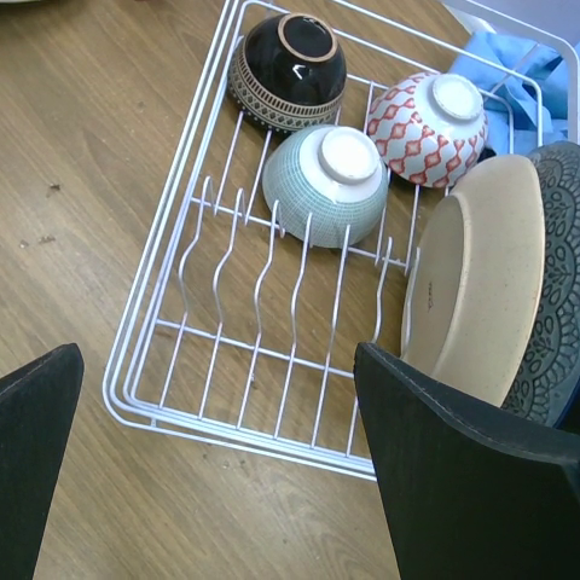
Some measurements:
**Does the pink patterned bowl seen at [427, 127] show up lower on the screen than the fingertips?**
No.

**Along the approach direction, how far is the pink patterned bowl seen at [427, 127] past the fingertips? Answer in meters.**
Around 0.293 m to go.

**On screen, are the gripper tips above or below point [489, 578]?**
In the image, the gripper tips are above point [489, 578].

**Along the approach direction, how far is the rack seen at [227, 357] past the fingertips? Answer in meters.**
Around 0.127 m to go.

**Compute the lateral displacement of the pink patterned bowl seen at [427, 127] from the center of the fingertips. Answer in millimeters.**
Looks like 176 mm to the right.

